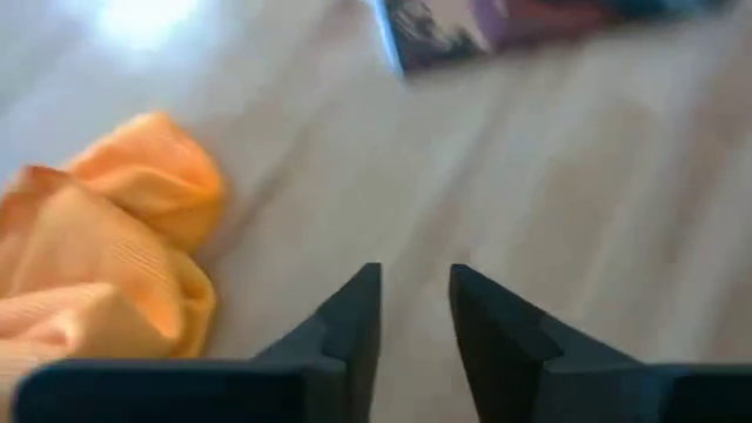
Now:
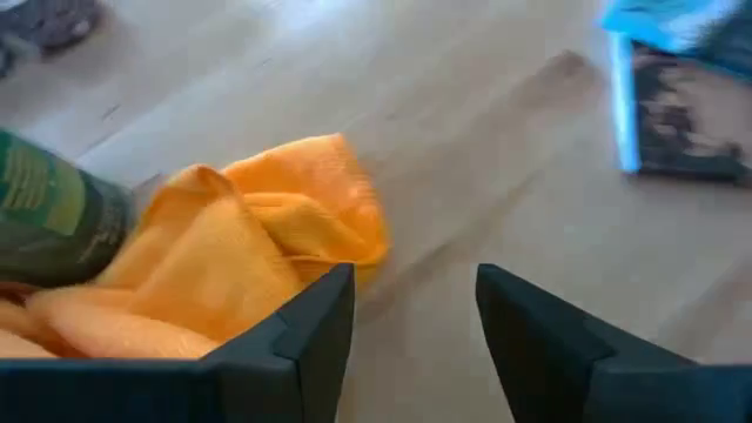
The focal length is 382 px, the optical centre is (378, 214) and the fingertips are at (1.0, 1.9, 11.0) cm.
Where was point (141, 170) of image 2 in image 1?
out of view
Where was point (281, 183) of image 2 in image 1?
[117, 162]
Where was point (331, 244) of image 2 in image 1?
[172, 197]
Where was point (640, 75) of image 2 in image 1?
out of view
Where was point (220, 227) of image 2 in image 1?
[67, 211]
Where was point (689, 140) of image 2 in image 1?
[433, 38]
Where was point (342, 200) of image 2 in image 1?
[174, 161]
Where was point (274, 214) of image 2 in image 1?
[115, 187]
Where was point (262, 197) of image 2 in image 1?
[102, 178]
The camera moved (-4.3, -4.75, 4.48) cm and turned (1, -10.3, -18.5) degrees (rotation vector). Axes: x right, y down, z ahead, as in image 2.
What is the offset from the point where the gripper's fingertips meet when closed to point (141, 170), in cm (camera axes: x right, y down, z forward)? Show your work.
Match in image 1: out of view, so can't triangulate
Depth by eye ~ 22.0 cm
Right of the camera ~ -13.8 cm
Down from the camera ~ -2.5 cm
From the fingertips = (right, down, depth) - fingertips = (-13.8, -2.5, 22.0) - (1.0, 1.9, 11.0) = (-14.8, -4.4, 11.0) cm
If I closed now, would that point be between the fingertips? no
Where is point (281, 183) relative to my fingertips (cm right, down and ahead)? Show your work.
Match in image 1: (117, 162)
Lens distortion: small
With the camera's turn undone = (117, 162) rotated by (-1, 10.3, 18.5) degrees = (232, 111)
Parallax in y = 111 - 183 = -72 px
Pixels from centre = 111 - 214 = -103 px
Depth = (focal length * move down - pixels from centre * move ahead) / parallax = (382 * (-4.75) - (-103) * 4.48) / (-72) = (-1814.5 - (-461.44)) / (-72) = -1353.06 / (-72) = 18.8 cm
Right of the camera = (x - centre x) * depth / focal length = (281 - 378) * 18.8 / 382 = -4.8 cm
Down from the camera = (y - centre y) * depth / focal length = (183 - 214) * 18.8 / 382 = -1.5 cm
From the fingertips = (right, down, depth) - fingertips = (-4.8, -1.5, 18.8) - (1.0, 1.9, 11.0) = (-5.8, -3.4, 7.8) cm
If I closed now, would that point be between the fingertips? no
